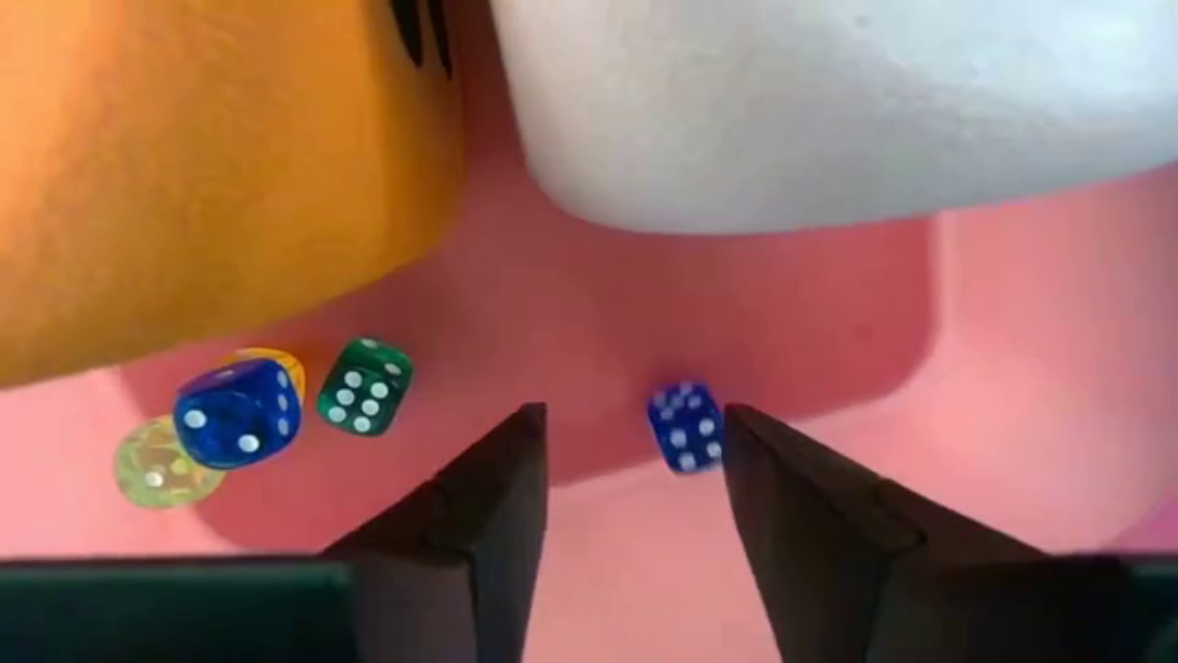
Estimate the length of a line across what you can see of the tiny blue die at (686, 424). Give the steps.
Actual size: about 1.9 cm
Endpoints: (680, 384), (694, 473)
Size in pixels = sqrt((694 - 680)^2 + (473 - 384)^2) = 90 px
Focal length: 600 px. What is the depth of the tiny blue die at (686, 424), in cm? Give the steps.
Depth = focal length * actual size / size in pixels = 600 * 1.9 / 90 = 12.7 cm
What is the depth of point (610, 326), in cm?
12.4
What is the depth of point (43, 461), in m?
0.114
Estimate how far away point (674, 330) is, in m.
0.126
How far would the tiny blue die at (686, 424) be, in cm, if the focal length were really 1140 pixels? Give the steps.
Depth = focal length * actual size / size in pixels = 1140 * 1.9 / 90 = 24.1 cm
